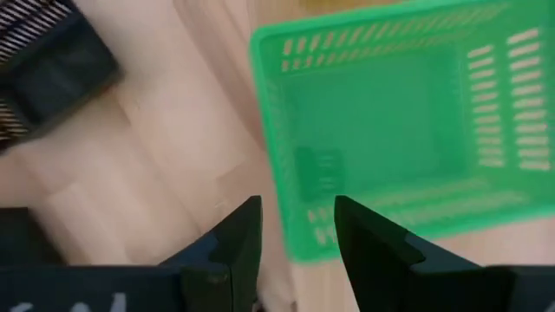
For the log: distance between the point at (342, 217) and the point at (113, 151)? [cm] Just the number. 32.0
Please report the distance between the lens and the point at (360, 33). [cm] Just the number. 14.8
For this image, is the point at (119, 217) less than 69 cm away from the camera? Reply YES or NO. YES.
